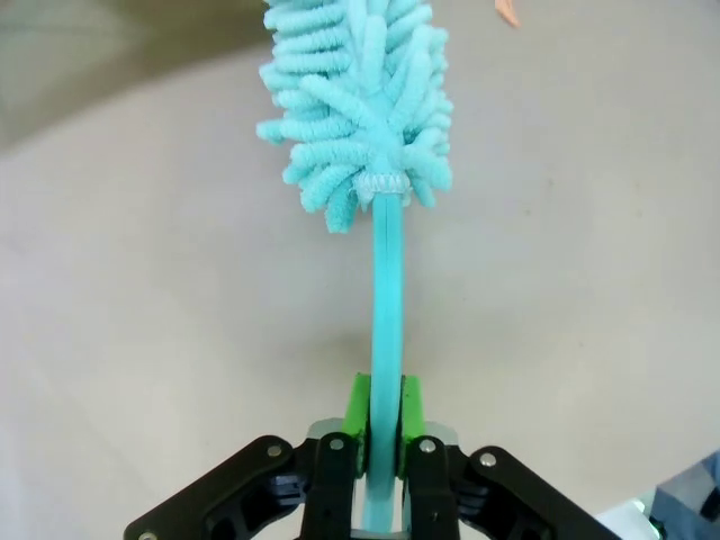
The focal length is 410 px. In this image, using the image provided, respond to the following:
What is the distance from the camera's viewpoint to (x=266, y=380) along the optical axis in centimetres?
25.6

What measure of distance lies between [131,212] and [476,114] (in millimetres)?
235

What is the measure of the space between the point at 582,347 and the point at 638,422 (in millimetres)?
102

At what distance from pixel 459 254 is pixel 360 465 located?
6.36 inches

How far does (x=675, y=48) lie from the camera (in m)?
0.23

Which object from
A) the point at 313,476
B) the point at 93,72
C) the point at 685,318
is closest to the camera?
the point at 313,476

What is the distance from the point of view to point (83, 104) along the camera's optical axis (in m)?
0.23

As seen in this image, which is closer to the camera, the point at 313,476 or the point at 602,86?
the point at 313,476

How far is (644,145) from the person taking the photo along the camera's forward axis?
0.785 feet

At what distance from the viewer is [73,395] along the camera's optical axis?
256 mm

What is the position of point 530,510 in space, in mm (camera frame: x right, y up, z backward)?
(44, -60, -87)

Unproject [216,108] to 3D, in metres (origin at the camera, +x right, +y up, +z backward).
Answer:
(-0.090, 0.109, -0.234)

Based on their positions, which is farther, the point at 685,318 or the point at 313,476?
the point at 685,318

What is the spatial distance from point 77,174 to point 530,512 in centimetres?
31.8

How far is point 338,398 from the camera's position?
258 mm

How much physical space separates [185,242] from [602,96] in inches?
12.05

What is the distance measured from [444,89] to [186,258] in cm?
19.7

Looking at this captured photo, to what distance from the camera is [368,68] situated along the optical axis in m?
0.13

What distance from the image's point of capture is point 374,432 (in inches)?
5.15

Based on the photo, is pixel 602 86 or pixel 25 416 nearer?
pixel 602 86

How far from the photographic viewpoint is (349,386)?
257mm

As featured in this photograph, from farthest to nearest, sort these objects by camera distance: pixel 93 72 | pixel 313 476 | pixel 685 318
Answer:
1. pixel 685 318
2. pixel 93 72
3. pixel 313 476

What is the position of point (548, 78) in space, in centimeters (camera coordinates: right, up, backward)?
(13.0, 13.7, -23.3)
